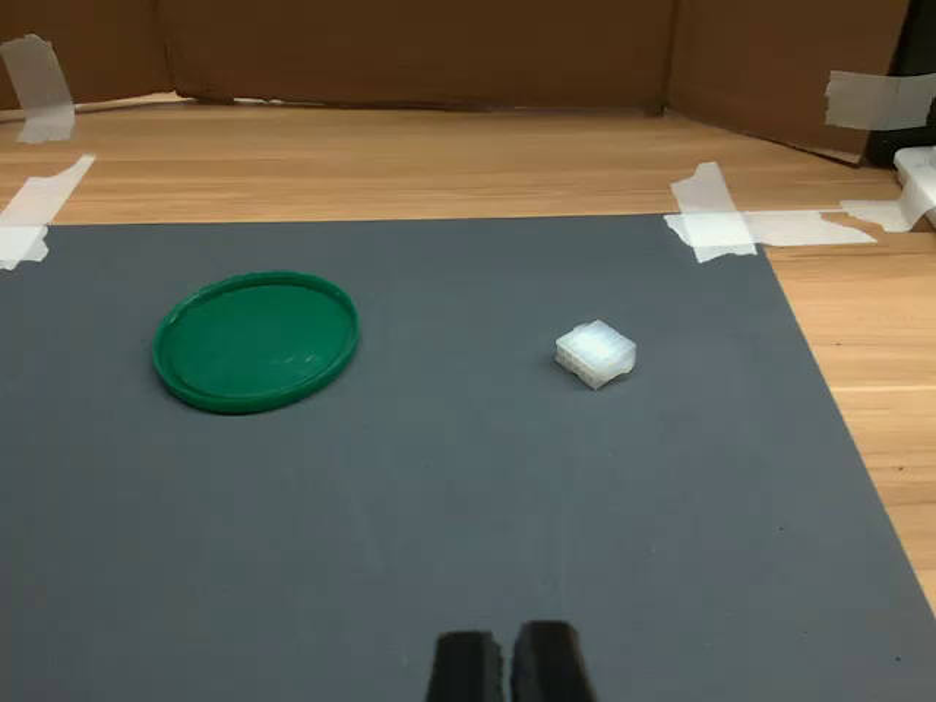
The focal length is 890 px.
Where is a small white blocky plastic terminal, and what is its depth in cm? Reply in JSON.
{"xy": [600, 354], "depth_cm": 36.7}
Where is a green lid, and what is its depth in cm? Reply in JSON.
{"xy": [255, 342], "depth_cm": 38.8}
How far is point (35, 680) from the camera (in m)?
0.27
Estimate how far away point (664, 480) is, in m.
0.33
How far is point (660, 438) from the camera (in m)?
0.35
